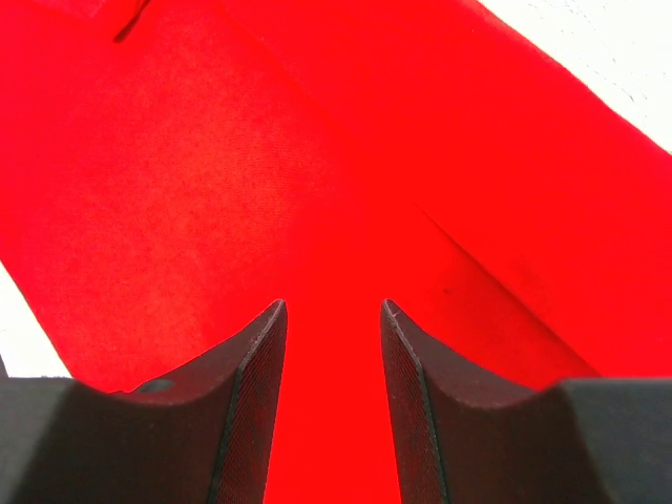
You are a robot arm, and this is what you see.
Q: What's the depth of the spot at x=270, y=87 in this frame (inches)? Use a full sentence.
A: The camera sees the spot at x=270, y=87 at a depth of 9.5 inches.
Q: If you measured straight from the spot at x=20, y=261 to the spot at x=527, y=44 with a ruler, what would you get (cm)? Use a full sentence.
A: distance from the spot at x=20, y=261 to the spot at x=527, y=44 is roughly 36.8 centimetres
